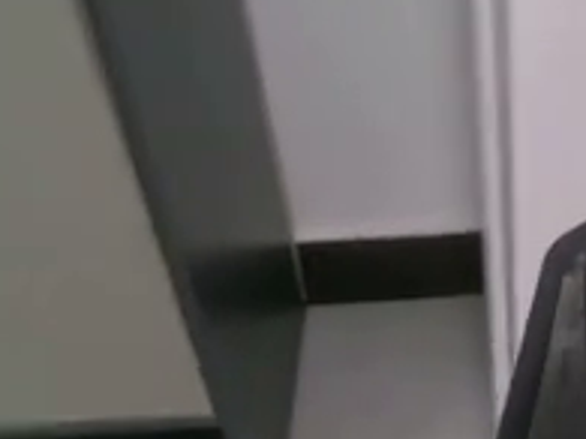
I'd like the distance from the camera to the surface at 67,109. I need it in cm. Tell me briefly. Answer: Approximately 44.9 centimeters.
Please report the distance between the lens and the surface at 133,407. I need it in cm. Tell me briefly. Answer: It's 56.9 centimeters away.
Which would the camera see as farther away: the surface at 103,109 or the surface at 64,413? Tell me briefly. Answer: The surface at 64,413, by depth.
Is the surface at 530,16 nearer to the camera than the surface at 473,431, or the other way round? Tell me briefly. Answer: The surface at 530,16 sits closer.
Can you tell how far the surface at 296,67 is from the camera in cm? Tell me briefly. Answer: Estimated at 70.8 centimeters.
